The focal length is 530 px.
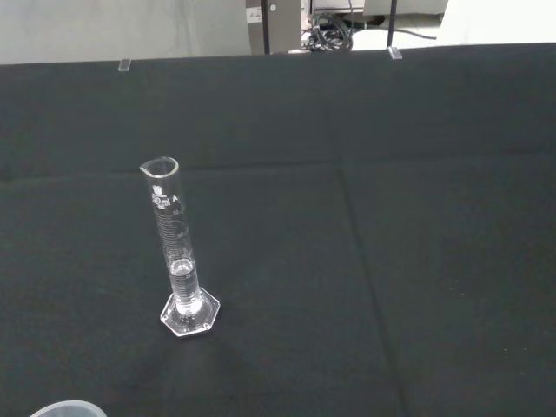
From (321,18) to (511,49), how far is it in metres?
1.64

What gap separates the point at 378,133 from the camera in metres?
0.81

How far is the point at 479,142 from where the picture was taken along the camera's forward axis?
794 millimetres

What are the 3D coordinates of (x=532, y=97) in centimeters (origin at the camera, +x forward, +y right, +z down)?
(88.8, 41.7, -18.6)

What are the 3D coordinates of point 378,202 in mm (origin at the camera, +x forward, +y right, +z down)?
(695, 128, -9)

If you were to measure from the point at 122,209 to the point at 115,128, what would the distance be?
193mm

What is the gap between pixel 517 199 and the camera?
2.298ft

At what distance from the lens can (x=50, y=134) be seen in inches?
31.97

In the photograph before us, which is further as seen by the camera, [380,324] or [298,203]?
[298,203]

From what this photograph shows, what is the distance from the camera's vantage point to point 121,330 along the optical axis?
0.55 m

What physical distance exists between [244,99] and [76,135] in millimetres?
271

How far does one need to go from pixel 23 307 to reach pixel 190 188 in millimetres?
249

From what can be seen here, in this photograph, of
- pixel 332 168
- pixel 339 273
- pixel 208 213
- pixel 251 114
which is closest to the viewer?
pixel 339 273

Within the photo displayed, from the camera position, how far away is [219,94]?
0.90 m

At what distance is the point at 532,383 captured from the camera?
0.51 m

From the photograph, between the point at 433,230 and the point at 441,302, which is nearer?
the point at 441,302

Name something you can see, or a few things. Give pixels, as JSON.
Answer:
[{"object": "clear glass graduated cylinder", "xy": [175, 253]}]

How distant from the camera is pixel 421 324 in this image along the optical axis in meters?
0.56
